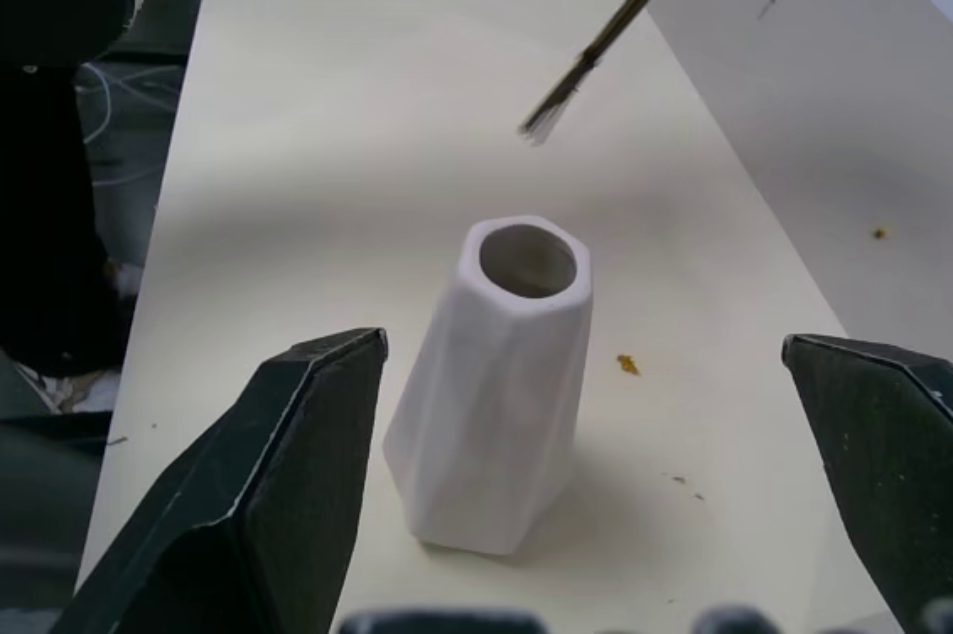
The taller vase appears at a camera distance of 9 in.
